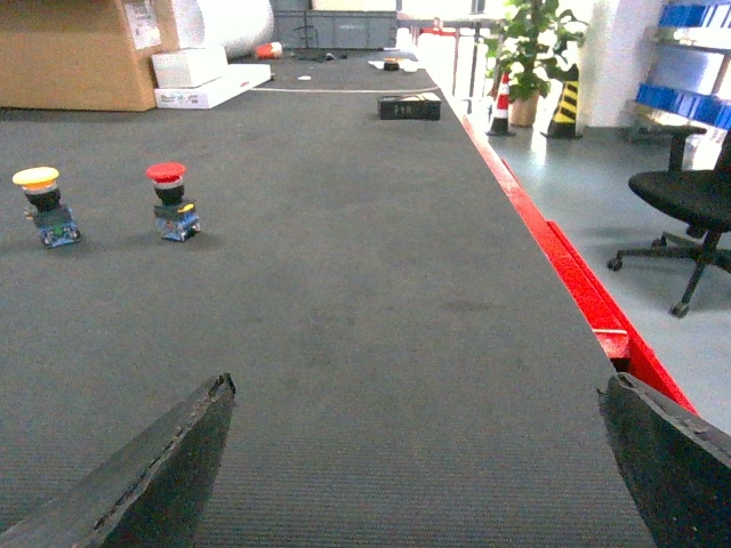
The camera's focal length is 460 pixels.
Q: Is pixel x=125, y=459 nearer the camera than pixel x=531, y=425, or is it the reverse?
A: Pixel x=125, y=459.
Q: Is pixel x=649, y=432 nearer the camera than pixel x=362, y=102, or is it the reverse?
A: Pixel x=649, y=432.
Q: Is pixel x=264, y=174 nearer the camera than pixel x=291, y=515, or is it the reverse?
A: Pixel x=291, y=515.
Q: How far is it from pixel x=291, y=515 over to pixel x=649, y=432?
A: 21.9 cm.
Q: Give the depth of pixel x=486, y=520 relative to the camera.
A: 25.3 cm.
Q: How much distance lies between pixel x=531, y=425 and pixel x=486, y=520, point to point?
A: 7.3 cm.
